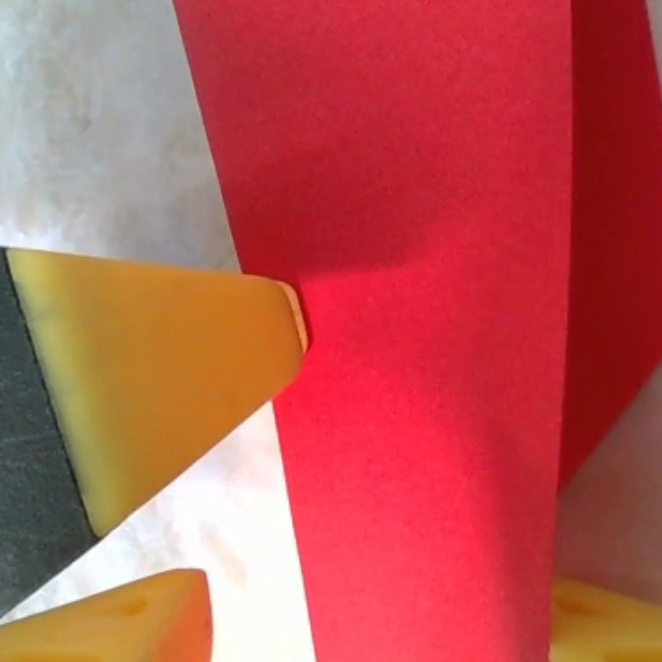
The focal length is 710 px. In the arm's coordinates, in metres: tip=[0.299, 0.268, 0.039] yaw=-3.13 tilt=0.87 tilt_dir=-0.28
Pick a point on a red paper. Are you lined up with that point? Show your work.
Red paper: at (379, 49)
Going straight down, the gripper lands at: (478, 537)
Error right in the picture: about -0.021 m
Error up in the picture: about 0.073 m
Picture right, in the arm's axes = (cos(yaw), sin(yaw)) = (cos(-3.13), sin(-3.13)) = (-1.000, -0.012)
Picture up, in the arm's axes = (-sin(yaw), cos(yaw)) = (0.012, -1.000)
Move = error right * picture right + error up * picture up = -0.021 * (-1.000, -0.012) + 0.073 * (0.012, -1.000) = (0.022, -0.073) m
New position = tip + move = (0.299, 0.268) + (0.022, -0.073) = (0.321, 0.195) m
Length of the move = sqrt(0.022^2 + (-0.073)^2) = 0.076 m
Lined up (within 0.02 m)? 0.076 >= 0.02, so no
